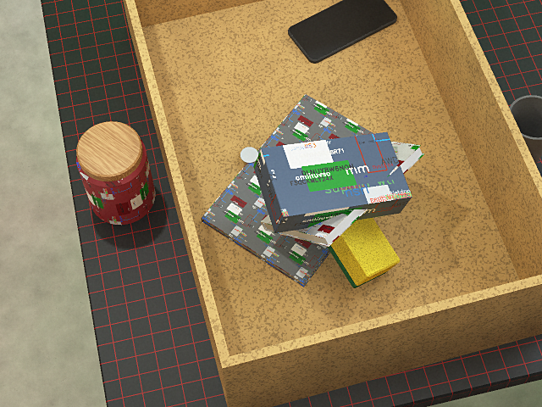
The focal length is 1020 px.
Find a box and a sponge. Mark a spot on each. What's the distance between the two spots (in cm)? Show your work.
Box: pixel (330, 181), depth ≈ 118.2 cm
Sponge: pixel (363, 252), depth ≈ 122.8 cm
Offset in the image plane ≈ 9.4 cm
Depth offset = 122.8 - 118.2 = 4.6 cm
Distance = sqrt(offset in the image plane^2 + depth offset^2) = sqrt(9.4^2 + 4.6^2) = 10.5 cm
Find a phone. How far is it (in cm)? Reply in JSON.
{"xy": [340, 27], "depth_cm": 145.4}
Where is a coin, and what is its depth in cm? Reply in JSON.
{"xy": [249, 154], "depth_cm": 134.7}
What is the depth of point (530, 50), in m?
1.44
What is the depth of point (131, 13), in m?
1.27
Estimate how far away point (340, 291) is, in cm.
126.6
